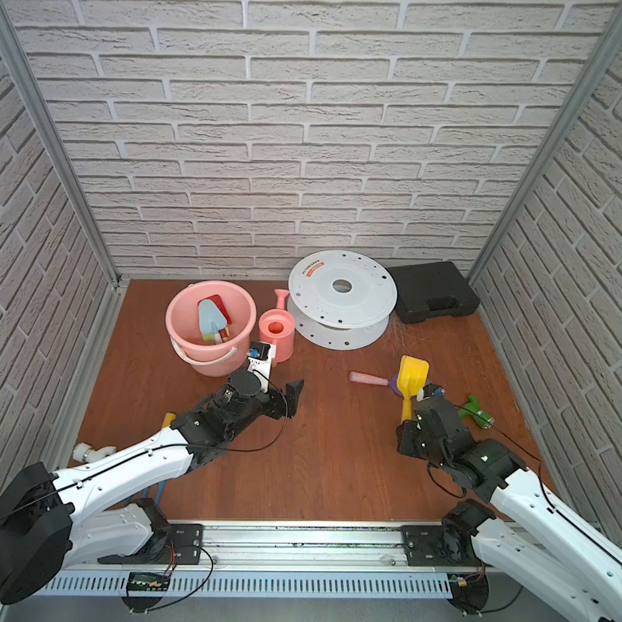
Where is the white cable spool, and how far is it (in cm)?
(338, 300), 104.2 cm
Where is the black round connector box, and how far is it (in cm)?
(474, 588), 74.0 cm
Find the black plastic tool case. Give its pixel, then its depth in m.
(428, 290), 1.110 m
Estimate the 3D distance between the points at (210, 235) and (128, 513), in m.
0.765
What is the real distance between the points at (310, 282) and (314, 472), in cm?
51.0
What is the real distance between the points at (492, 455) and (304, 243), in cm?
77.8
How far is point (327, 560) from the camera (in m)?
0.744
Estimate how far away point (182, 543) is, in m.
0.754
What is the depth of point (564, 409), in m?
0.870
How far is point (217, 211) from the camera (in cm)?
107.5
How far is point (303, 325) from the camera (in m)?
1.119
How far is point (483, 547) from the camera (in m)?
0.621
